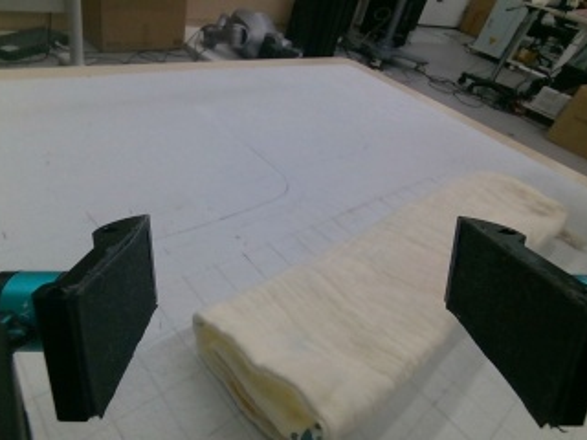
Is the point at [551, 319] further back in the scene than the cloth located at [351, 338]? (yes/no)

no

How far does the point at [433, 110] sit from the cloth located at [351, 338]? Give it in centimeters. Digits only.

44.5

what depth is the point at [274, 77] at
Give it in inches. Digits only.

19.2

